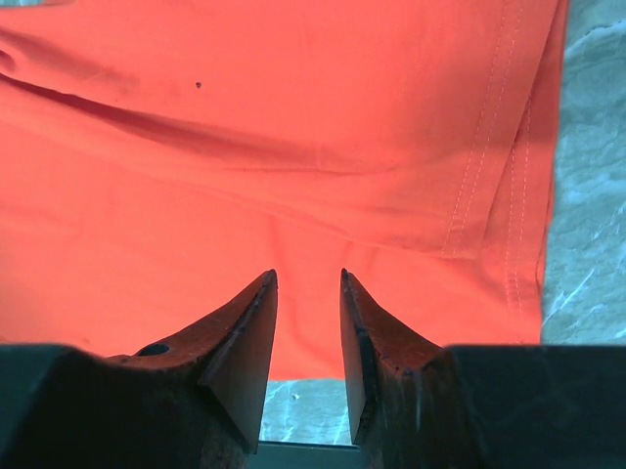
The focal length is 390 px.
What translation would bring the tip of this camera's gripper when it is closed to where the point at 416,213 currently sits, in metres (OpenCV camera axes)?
(0.060, -0.029, 0.070)

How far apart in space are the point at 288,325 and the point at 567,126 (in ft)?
0.71

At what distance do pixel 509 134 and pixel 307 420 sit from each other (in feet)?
0.97

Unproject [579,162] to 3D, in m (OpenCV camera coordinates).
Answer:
(0.128, -0.035, 0.188)

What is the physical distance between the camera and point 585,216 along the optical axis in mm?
202

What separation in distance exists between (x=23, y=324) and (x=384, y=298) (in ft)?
1.12

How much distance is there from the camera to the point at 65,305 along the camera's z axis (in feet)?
1.08

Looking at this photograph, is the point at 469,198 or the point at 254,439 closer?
the point at 254,439

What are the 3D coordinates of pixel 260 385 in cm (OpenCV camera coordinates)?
(-1.9, 4.7, 11.8)

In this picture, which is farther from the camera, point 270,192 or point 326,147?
point 270,192

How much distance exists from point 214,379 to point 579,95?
7.62 inches

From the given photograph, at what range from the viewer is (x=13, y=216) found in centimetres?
28.3

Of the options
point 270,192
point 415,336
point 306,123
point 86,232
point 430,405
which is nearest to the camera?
point 430,405

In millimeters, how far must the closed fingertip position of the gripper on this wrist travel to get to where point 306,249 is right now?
99

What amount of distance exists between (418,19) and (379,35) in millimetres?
18

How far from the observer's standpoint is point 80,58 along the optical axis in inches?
8.22

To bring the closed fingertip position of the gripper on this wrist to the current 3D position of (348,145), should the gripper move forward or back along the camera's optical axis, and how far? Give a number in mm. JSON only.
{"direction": "forward", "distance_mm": 57}

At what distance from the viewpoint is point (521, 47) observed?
16.7 centimetres

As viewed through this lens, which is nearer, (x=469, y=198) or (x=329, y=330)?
(x=469, y=198)

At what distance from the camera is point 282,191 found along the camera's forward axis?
0.752 ft

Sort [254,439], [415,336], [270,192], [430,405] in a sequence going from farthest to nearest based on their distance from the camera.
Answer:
[270,192]
[254,439]
[415,336]
[430,405]

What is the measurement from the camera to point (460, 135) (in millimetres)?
192

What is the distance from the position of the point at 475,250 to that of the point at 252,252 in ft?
0.46

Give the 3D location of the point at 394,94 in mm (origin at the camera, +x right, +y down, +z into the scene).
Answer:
(36, -68, 188)

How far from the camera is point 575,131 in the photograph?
18.1 centimetres

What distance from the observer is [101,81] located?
21.4cm

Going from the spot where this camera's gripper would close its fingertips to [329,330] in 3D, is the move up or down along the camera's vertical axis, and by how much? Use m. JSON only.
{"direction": "down", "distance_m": 0.054}
